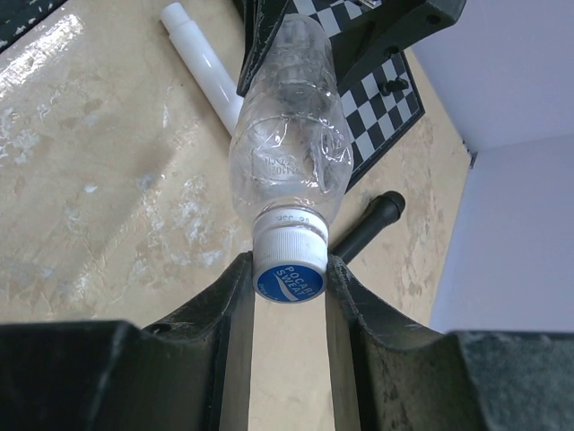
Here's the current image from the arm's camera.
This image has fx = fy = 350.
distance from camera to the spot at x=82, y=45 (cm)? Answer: 30.4 cm
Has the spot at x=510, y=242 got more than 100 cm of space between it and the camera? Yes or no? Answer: No
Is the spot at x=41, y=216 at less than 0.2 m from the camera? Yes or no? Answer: No
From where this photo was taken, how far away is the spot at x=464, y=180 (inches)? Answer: 32.1 in
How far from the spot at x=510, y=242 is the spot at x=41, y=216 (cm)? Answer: 76.2 cm
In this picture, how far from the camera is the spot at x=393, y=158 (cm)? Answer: 62.1 cm
